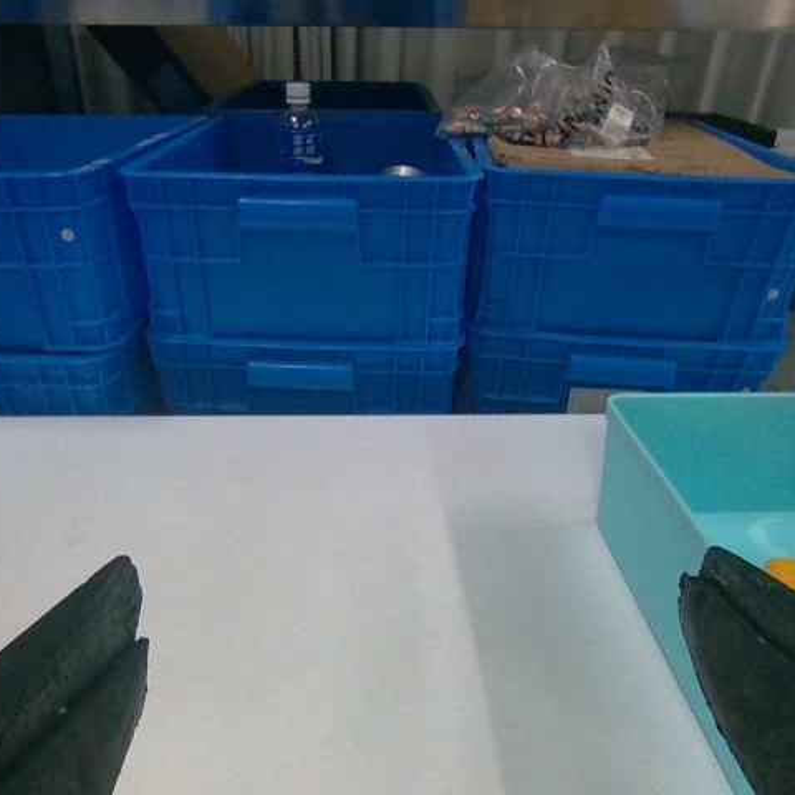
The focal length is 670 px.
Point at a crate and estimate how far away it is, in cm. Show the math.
Position in the image: (351, 252)
Edges: (140, 223), (468, 231)
Apparent size = √((468 − 140)² + (231 − 223)²) = 328 px
Actual size ≈ 29.1 cm
Depth = focal length × actual size / apparent size = 670 × 29.1 / 328 = 59.4 cm
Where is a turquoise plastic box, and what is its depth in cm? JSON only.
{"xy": [764, 505], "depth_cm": 49.5}
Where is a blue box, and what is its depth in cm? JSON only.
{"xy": [580, 252], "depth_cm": 63.0}
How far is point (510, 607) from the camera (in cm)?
42.5
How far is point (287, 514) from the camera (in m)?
0.506
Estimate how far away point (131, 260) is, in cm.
62.8
